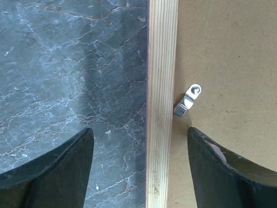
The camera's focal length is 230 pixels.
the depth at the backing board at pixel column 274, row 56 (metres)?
0.145
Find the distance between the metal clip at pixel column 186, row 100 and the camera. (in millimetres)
153
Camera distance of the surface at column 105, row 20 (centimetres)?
13.8
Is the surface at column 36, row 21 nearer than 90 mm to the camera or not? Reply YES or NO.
NO
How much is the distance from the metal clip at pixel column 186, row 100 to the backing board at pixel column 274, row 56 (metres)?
0.063
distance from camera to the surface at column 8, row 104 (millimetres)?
154
